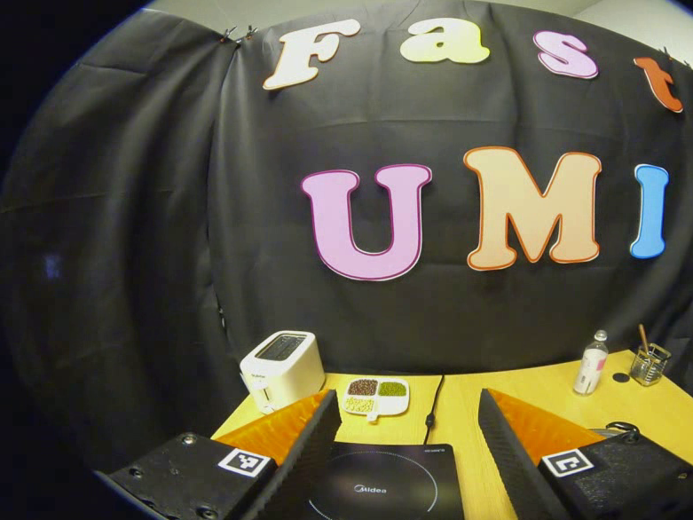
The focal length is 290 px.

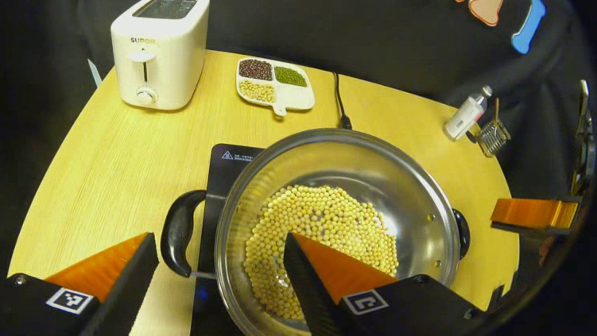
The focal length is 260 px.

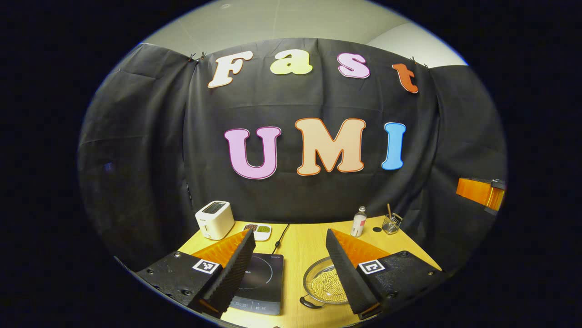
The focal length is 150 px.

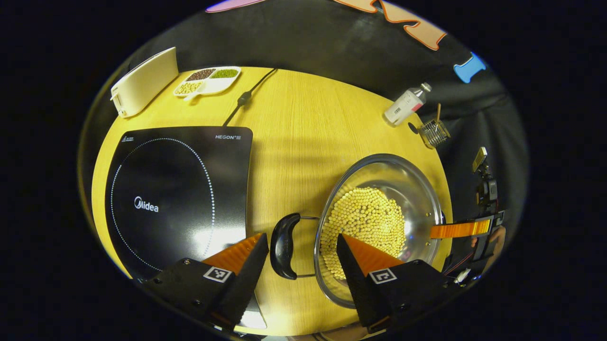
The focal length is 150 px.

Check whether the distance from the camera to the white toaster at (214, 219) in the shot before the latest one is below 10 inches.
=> nope
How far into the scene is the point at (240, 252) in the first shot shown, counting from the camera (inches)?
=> 30.4 inches
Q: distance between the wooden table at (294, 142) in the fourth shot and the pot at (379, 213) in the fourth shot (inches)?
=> 8.2 inches
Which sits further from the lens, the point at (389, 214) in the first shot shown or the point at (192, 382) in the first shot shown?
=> the point at (192, 382) in the first shot shown
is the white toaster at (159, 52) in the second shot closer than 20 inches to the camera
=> yep
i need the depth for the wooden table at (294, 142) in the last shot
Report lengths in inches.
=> 10.1 inches
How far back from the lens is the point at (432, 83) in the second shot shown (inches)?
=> 25.5 inches
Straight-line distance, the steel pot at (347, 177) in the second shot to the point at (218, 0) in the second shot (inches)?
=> 17.9 inches
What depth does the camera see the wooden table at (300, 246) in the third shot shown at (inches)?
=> 23.2 inches
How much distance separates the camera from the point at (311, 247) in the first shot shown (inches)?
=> 28.1 inches
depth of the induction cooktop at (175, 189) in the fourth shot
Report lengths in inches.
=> 5.1 inches
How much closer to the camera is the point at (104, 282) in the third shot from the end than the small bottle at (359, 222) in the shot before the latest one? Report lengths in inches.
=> 19.8 inches
